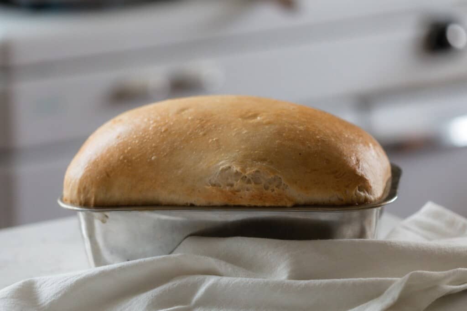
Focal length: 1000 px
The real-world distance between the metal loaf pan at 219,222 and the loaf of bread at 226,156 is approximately 5cm.
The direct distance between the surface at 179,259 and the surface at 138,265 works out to 3cm.
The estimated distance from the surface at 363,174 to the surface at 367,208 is 3cm.
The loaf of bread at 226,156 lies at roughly 69cm from the camera.
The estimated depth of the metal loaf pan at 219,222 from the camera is 70cm.
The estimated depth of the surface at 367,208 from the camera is 68cm.
